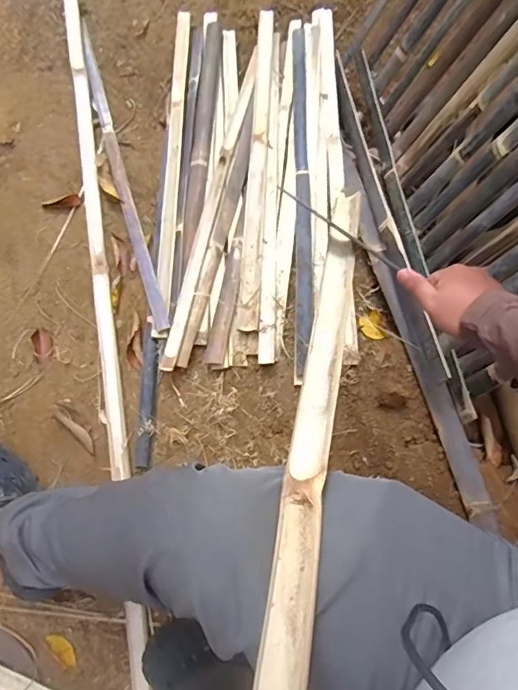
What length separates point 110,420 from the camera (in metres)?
0.91

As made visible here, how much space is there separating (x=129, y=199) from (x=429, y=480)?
2.680ft

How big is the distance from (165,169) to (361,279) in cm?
49.5

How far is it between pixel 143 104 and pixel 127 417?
76.5 cm

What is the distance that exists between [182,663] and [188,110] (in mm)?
1120

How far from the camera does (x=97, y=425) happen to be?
0.91 metres

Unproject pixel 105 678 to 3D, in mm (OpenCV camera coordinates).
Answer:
(-247, 538, 772)

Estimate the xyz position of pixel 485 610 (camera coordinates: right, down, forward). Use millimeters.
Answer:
(188, 221, 409)

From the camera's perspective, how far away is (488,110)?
0.86 meters

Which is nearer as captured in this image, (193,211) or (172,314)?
(172,314)

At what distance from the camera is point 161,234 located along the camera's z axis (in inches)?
41.22

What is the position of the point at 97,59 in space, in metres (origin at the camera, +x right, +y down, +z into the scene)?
(-0.386, -0.679, 1.218)

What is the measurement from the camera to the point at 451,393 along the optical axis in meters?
0.89

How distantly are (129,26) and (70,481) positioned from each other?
1100mm

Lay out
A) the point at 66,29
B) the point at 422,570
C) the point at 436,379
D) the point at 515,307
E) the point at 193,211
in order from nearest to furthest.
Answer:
the point at 422,570, the point at 515,307, the point at 436,379, the point at 193,211, the point at 66,29

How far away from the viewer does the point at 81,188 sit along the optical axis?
1084 mm

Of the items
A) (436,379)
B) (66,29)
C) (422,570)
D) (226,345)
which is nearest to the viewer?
(422,570)

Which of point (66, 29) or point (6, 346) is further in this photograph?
point (66, 29)

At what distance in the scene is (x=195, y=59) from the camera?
1.23 meters

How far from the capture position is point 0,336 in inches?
37.75

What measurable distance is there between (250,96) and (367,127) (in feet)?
0.93

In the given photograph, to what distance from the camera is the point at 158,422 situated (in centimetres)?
91.3

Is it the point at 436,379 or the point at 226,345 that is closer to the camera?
the point at 436,379
